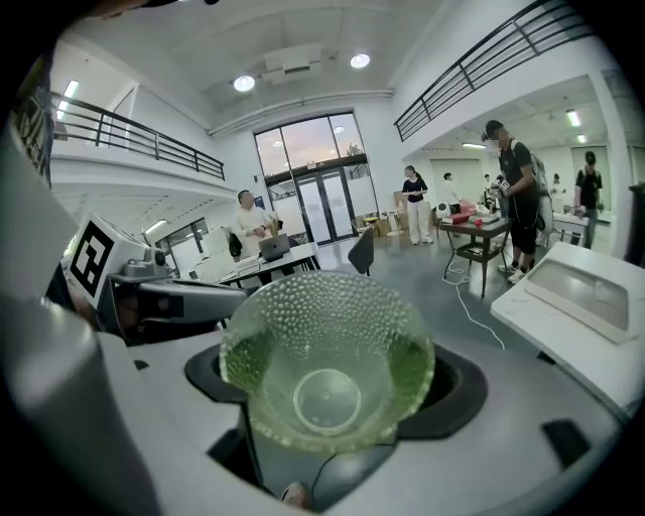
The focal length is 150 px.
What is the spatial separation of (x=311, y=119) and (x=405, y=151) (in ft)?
11.219

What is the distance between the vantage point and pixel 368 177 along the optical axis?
16.123 ft

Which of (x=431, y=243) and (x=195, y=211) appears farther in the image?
(x=195, y=211)

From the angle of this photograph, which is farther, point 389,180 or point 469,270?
point 389,180

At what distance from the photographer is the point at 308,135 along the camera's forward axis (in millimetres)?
4455

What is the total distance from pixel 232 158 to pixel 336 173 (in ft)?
11.688

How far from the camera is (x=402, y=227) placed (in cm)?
456.0

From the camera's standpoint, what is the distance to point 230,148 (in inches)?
157.29

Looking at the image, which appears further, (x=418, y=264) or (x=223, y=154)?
(x=223, y=154)

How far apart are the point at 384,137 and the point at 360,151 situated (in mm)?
1011

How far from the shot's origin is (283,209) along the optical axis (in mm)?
5005

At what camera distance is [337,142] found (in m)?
4.570

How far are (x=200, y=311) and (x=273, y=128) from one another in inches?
249.71

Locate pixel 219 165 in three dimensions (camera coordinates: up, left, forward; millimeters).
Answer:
(2884, 3498, 3918)

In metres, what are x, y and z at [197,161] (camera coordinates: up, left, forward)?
(2.349, 3.285, 2.788)

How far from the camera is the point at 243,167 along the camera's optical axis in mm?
4206

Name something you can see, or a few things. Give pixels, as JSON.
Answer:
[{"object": "cup", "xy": [329, 363]}]

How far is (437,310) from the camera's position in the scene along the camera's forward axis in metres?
1.165
